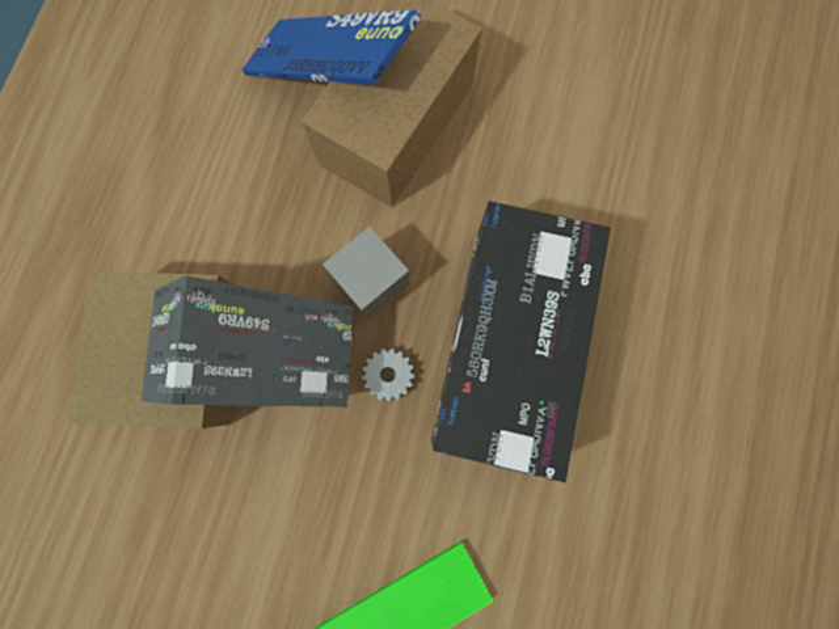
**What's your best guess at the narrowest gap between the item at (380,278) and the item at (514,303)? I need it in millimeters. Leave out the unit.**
35

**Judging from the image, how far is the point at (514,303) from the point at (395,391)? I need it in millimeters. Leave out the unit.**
91

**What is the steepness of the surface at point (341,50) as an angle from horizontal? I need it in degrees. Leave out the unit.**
33

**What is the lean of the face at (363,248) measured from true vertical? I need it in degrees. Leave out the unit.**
90

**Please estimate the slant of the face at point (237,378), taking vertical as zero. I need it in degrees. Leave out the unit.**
47

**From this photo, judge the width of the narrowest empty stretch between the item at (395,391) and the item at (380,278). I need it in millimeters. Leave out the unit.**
22

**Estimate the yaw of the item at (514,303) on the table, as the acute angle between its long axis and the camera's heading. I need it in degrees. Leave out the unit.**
14

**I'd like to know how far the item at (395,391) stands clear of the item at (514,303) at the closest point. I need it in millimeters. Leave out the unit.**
18

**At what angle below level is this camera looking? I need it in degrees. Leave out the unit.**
80

